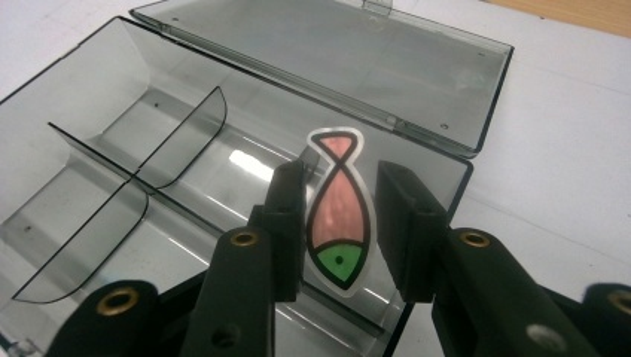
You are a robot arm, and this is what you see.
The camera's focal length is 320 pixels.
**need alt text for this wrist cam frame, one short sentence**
A robot gripper holds a flat fish-shaped piece over an open, see-through divided container.

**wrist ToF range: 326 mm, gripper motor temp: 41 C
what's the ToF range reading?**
326 mm

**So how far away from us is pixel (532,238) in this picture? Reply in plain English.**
Depth: 143 mm.

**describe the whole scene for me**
A translucent grey plastic box with internal dividers sits open on a white surface, its lid folded back. Black gripper fingers reach in from the bottom of the frame, with a pink and green fish-shaped piece between them. A strip of wood-coloured surface shows in the top right corner.

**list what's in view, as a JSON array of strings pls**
["black gripper fingers", "pink and green fish-shaped piece", "clear grey box with dividers", "hinged lid", "white surface"]

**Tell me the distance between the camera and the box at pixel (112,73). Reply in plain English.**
173 mm, roughly.

